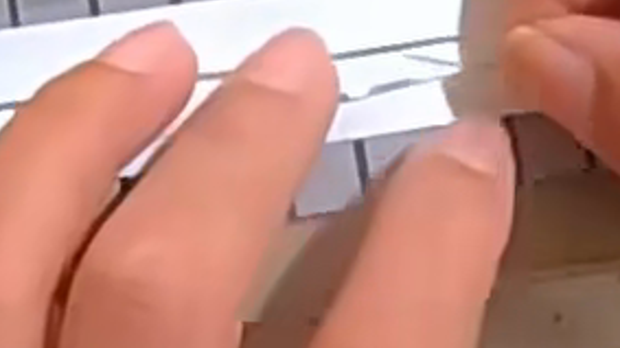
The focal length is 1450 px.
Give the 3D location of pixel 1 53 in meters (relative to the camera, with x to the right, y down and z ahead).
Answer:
(-0.041, -0.016, 0.194)

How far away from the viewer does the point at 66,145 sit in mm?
175

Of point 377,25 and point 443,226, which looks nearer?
point 443,226

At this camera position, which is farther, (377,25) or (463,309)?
(377,25)

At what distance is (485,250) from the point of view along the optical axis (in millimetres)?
179

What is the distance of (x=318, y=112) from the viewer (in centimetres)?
18.7

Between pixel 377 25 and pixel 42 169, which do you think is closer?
pixel 42 169

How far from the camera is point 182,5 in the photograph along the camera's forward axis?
196mm

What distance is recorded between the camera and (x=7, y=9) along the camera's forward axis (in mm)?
195

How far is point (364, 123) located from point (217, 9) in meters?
0.025

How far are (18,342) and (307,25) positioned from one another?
0.061 m

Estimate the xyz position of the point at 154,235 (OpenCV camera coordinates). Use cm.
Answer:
(-1.7, 0.7, 15.9)

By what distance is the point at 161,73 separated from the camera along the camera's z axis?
7.40 inches

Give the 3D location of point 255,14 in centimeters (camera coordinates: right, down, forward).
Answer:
(-0.7, -2.2, 19.7)

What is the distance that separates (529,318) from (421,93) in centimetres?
3.9

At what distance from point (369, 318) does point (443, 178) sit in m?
0.023

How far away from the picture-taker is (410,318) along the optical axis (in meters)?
0.169

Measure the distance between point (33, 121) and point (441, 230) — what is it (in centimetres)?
5.1

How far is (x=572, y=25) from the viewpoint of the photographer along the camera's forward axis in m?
0.185

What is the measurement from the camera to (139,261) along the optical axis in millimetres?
157
